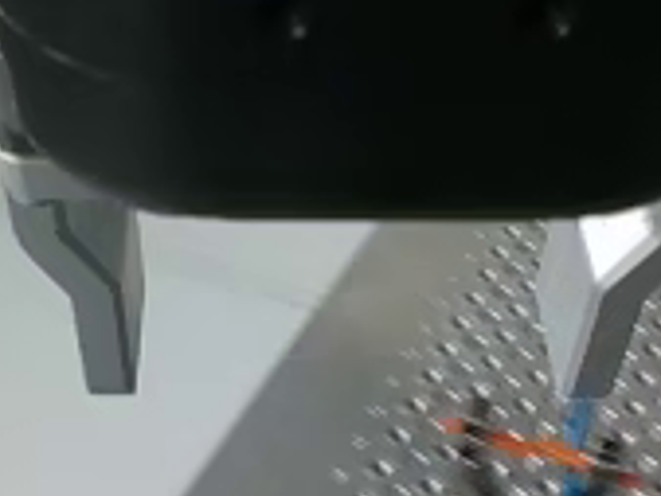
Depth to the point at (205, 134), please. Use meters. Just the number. 0.089
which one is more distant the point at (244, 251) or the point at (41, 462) point at (244, 251)
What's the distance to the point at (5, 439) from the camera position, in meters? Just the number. 1.428
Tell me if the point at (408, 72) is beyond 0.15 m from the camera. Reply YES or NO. NO
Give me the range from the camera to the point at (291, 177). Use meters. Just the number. 0.092
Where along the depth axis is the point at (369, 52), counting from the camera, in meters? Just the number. 0.084
